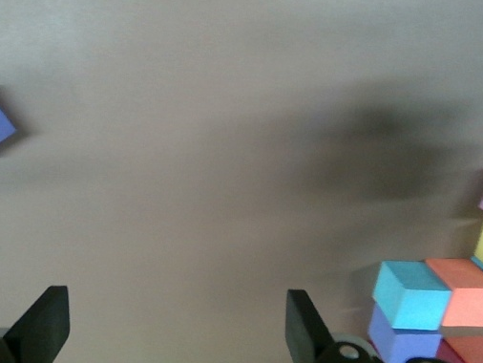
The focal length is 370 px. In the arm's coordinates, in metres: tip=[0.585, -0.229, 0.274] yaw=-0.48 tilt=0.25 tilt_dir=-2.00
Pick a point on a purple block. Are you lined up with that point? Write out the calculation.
Purple block: pixel (396, 346)
Going straight down, the gripper lands at: (188, 142)
Offset right in the picture: about 0.258 m
Offset up in the picture: about -0.261 m
Picture right, in the arm's axes = (cos(yaw), sin(yaw)) = (cos(-0.48), sin(-0.48)) = (0.887, -0.462)
Picture up, in the arm's axes = (-sin(yaw), cos(yaw)) = (0.462, 0.887)
Move = offset right * picture right + offset up * picture up = 0.258 * (0.887, -0.462) + (-0.261) * (0.462, 0.887) = (0.108, -0.351) m
New position = tip + move = (0.585, -0.229) + (0.108, -0.351) = (0.693, -0.580) m
Length of the move = sqrt(0.108^2 + (-0.351)^2) = 0.367 m
Lined up (within 0.02 m)? 0.367 >= 0.02, so no
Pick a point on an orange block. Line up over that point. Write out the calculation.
Orange block: pixel (477, 293)
Going straight down, the gripper lands at: (188, 142)
Offset right in the picture: about 0.343 m
Offset up in the picture: about -0.182 m
Picture right, in the arm's axes = (cos(yaw), sin(yaw)) = (cos(-0.48), sin(-0.48)) = (0.887, -0.462)
Picture up, in the arm's axes = (-sin(yaw), cos(yaw)) = (0.462, 0.887)
Move = offset right * picture right + offset up * picture up = 0.343 * (0.887, -0.462) + (-0.182) * (0.462, 0.887) = (0.220, -0.320) m
New position = tip + move = (0.585, -0.229) + (0.220, -0.320) = (0.805, -0.549) m
Length of the move = sqrt(0.220^2 + (-0.320)^2) = 0.388 m
Already lined up (within 0.02 m)? 0.388 >= 0.02, so no
